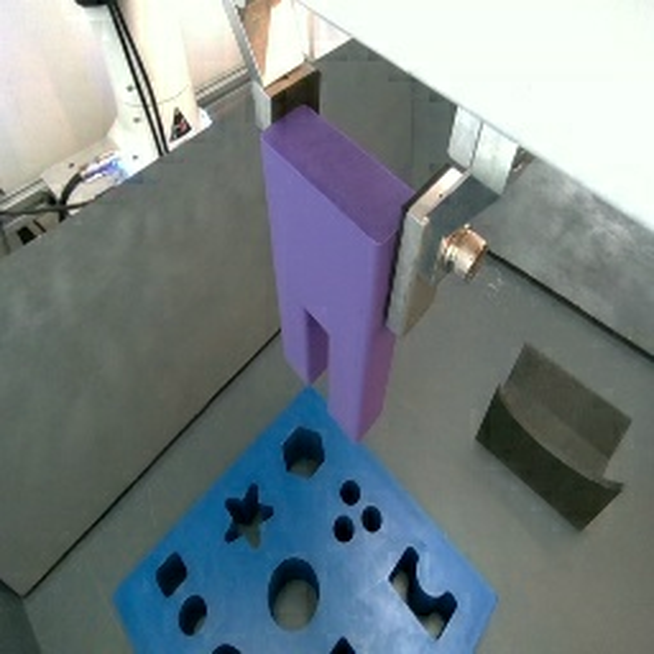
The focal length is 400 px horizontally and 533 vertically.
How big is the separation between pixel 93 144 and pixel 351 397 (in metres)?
0.767

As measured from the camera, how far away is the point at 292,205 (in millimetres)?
142

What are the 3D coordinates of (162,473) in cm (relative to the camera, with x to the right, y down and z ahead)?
(-17.2, 11.9, 43.7)

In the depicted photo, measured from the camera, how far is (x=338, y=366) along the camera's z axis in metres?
0.171

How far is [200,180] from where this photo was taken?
0.471m

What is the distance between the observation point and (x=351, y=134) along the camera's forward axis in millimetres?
596

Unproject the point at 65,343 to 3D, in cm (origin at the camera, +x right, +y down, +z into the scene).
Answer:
(-25.1, 1.0, 39.2)

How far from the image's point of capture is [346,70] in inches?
23.31

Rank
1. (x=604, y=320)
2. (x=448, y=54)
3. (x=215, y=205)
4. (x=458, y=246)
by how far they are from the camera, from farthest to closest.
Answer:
(x=604, y=320) → (x=215, y=205) → (x=458, y=246) → (x=448, y=54)

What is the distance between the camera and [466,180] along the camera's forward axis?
0.102m

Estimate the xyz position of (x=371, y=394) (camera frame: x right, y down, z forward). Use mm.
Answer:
(23, 22, 177)

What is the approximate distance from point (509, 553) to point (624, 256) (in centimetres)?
34.2

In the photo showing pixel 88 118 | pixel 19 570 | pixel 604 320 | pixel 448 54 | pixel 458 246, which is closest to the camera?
pixel 448 54

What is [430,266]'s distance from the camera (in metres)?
0.117

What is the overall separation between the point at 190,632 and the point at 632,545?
42.6 centimetres

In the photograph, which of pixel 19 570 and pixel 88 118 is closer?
pixel 19 570

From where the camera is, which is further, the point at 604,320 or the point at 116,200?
the point at 604,320

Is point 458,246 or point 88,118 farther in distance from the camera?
point 88,118

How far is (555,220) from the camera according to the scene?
0.558 metres

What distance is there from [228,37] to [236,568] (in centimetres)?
88.5

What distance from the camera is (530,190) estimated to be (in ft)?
1.889

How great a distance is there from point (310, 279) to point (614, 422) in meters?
0.434

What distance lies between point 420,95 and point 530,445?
1.528 feet
